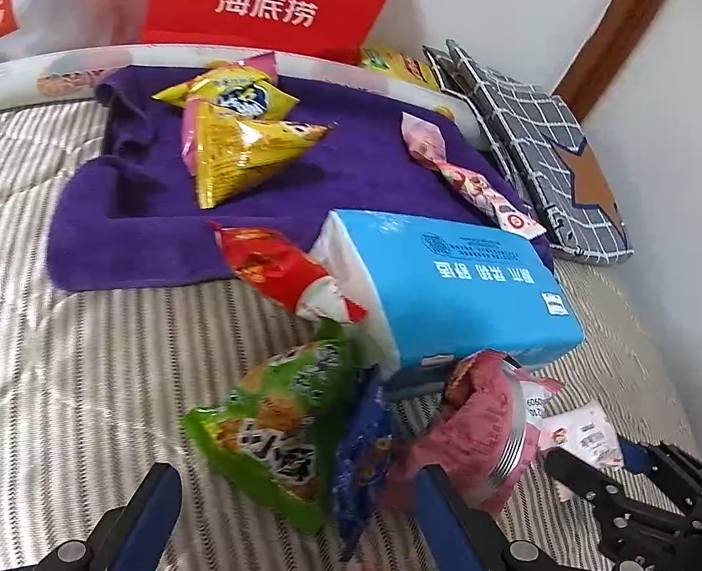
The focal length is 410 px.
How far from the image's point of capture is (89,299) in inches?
6.81

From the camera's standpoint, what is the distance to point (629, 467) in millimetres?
204

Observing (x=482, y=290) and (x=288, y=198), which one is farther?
(x=288, y=198)

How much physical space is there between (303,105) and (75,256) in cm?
26.1

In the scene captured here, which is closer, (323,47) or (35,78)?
(35,78)

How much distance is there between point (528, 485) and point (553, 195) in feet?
0.995

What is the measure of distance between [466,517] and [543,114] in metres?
0.623

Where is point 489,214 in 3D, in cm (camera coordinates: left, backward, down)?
(-11.5, -32.1, -6.2)

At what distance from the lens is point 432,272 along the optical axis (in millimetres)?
186

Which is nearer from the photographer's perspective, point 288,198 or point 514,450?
point 514,450

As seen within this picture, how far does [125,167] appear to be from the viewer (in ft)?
0.641

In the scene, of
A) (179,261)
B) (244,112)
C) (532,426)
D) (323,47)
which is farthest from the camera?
(323,47)

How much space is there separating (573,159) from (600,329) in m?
0.289

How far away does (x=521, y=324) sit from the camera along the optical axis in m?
0.197

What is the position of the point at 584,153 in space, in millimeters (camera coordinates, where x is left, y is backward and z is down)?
(-365, -534, -221)

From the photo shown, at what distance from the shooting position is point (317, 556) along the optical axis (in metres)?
0.140

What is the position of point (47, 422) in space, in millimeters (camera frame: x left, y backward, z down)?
(128, -129, 53)

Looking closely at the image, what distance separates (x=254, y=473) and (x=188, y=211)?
0.523 feet

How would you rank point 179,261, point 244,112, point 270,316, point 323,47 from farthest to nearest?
point 323,47 → point 244,112 → point 270,316 → point 179,261

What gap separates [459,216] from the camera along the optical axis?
0.341 m

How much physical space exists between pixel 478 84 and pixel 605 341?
1.024 feet

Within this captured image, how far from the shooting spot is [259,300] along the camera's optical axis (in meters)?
0.212

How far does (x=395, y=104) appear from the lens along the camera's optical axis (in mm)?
392
